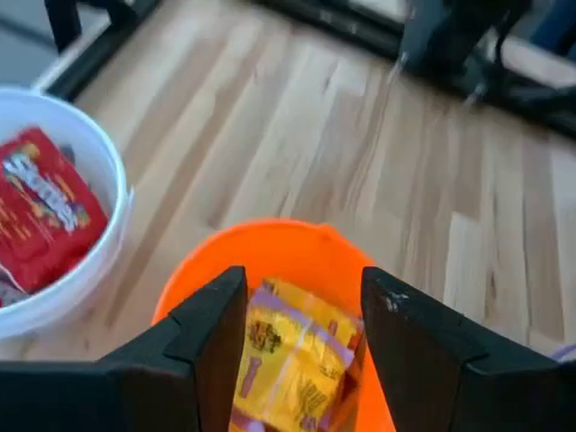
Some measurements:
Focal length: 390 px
Prompt: Could you estimate how far the surface at (109, 243) is from the camera, in centimeters?
Response: 20.9 cm

Prompt: What is the true 3D distance from the surface at (67, 190) to the surface at (463, 143), in centimeters?
Response: 44.2 cm

Prompt: Is the surface at (383, 66) or the surface at (343, 167) the nearer one?
Response: the surface at (343, 167)

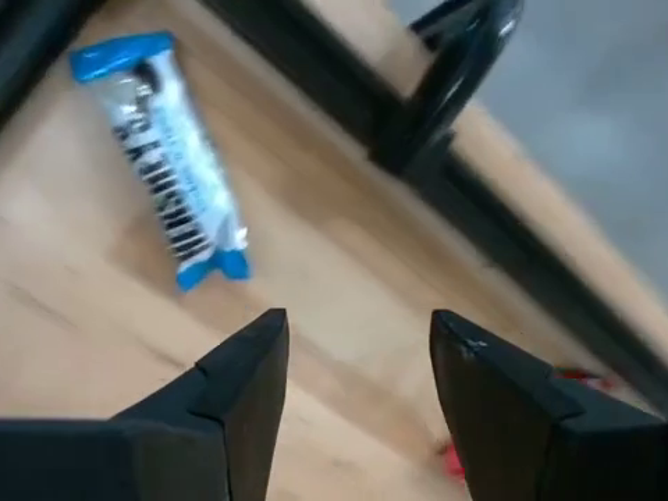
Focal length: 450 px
Prompt: Could you estimate how far the surface at (201, 24) is from the camera, in centimeters?
Response: 15.7 cm

Prompt: What is the true 3D distance from the surface at (201, 24) to the surface at (233, 430), in centimeters?
Response: 14.6 cm

Prompt: Is the surface at (369, 255) or the surface at (358, 39) the nearer one?
Response: the surface at (358, 39)

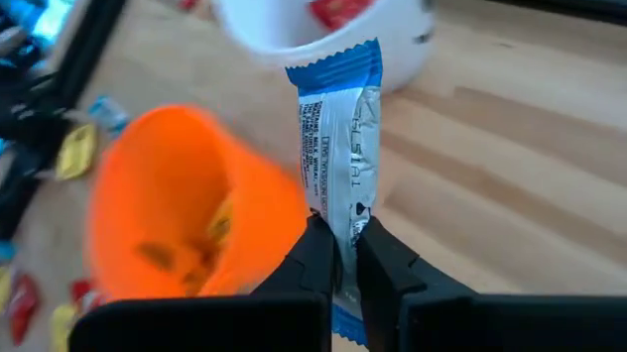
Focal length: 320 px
Prompt: Could you estimate how far the surface at (287, 154) is from the camera, in centimeters?
Response: 31.1 cm

Prompt: What is the true 3D distance from the surface at (197, 138) to the surface at (246, 279), in centimeters?
Response: 12.4 cm

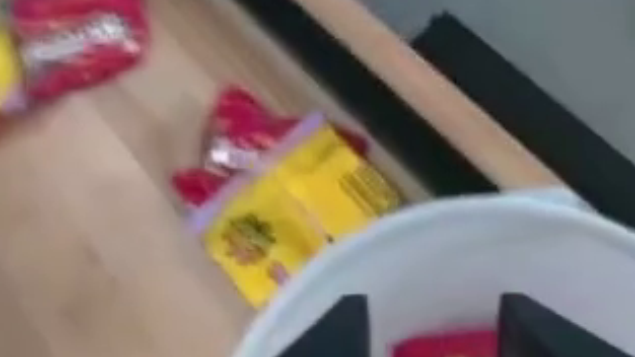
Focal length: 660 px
Prompt: Could you estimate how far the surface at (528, 319) is from the camera, in centimeters?
Response: 9.1 cm

Prompt: What is the true 3D distance from the surface at (337, 287) to the surface at (35, 15), in centimeters?
Response: 28.8 cm

